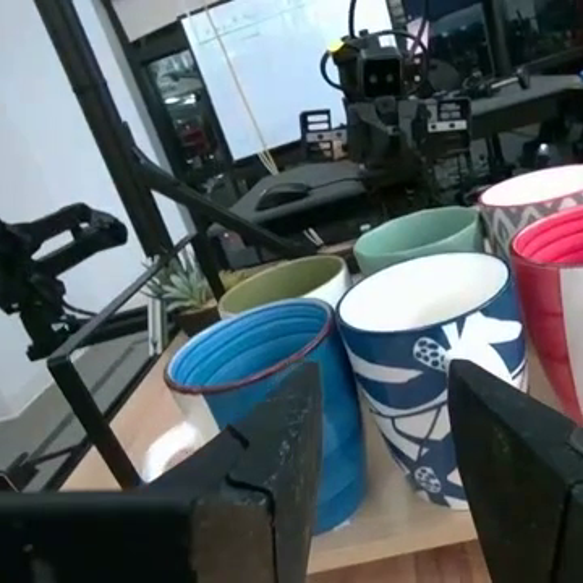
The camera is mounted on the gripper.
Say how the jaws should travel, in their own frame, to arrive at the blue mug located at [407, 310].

Move 23 millimeters right, 47 millimeters down and 154 millimeters forward.

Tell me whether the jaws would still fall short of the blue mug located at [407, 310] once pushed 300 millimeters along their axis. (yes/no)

No

